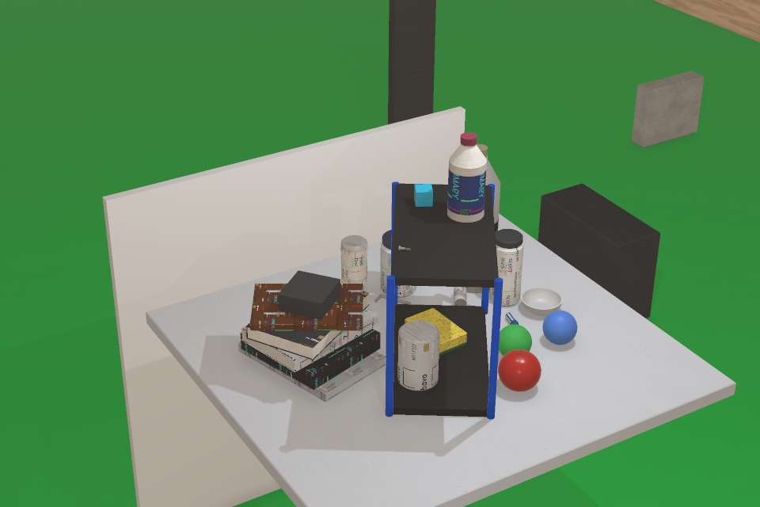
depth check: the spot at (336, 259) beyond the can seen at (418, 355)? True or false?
true
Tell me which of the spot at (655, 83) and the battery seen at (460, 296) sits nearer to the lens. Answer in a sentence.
Between the spot at (655, 83) and the battery seen at (460, 296), the one more in the foreground is the battery seen at (460, 296).
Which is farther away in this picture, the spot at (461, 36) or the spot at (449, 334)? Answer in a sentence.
Of the spot at (461, 36) and the spot at (449, 334), the more distant from the viewpoint is the spot at (461, 36).
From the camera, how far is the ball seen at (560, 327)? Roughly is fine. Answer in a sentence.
The distance between the lens and the ball seen at (560, 327) is 256 cm.
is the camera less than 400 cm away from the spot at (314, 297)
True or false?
true
